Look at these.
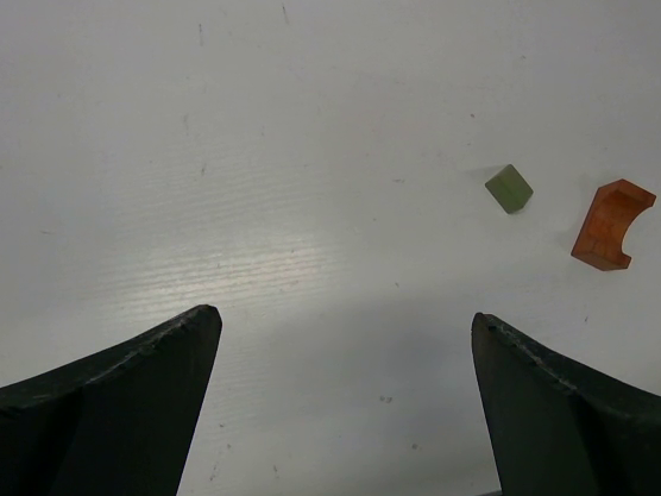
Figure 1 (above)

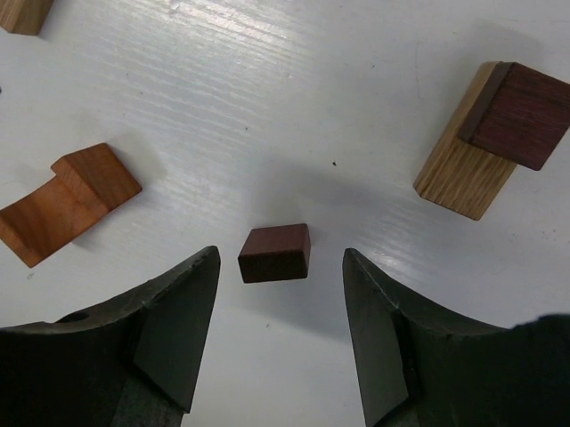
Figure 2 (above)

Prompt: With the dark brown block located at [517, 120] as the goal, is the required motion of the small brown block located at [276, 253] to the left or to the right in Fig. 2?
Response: right

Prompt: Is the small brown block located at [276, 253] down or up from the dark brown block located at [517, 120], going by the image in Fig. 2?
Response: down

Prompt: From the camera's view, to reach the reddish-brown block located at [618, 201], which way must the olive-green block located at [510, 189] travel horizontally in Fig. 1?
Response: right

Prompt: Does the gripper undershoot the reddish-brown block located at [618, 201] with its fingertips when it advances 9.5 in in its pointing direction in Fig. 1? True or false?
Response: False.

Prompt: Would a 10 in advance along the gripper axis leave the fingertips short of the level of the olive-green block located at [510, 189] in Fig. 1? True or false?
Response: False.

